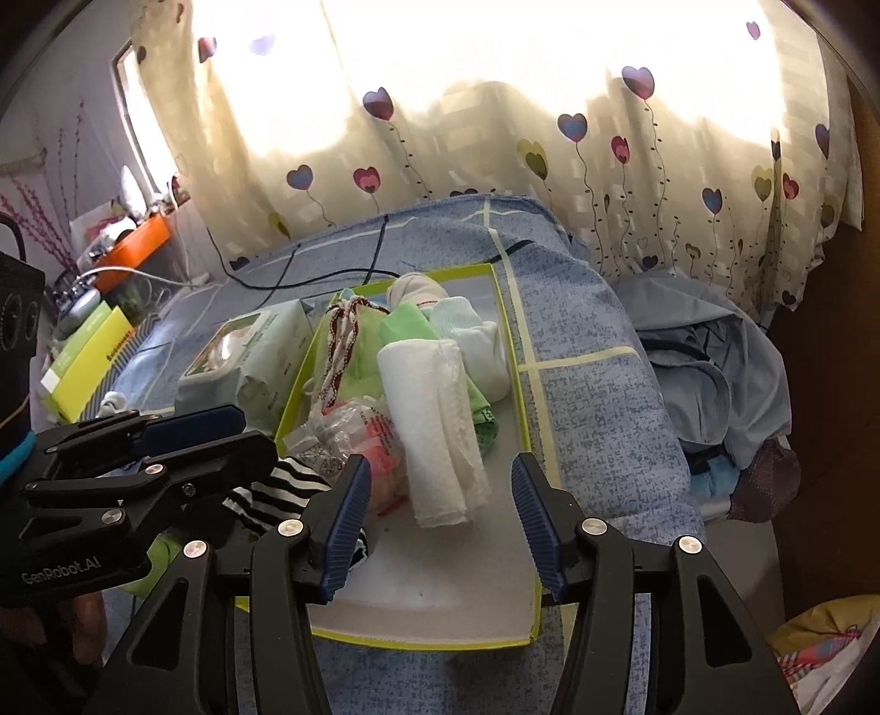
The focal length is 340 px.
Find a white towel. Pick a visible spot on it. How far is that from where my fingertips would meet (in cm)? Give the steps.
Where the fingertips would meet: pixel (441, 467), depth ≈ 12.9 cm
White towel: pixel (423, 373), depth ≈ 18.2 cm
Ahead = object depth − fingertip depth = 18.2 − 12.9 = 5.3 cm
Right of the fingertips ≈ -1.0 cm
Down from the fingertips ≈ -3.7 cm
Total distance = √(ahead² + right² + down²) = √(5.3² + (-1.0)² + (-3.7)²) = 6.5 cm
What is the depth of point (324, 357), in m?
0.223
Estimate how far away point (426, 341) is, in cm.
19.1
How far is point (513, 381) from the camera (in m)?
0.202
